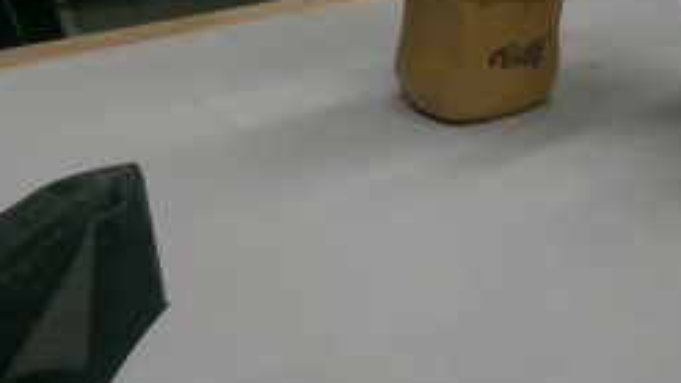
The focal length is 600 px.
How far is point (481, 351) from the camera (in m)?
0.177
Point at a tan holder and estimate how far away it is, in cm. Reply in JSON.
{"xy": [481, 23], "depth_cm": 26.6}
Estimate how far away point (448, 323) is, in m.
0.186
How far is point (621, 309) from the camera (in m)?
0.192
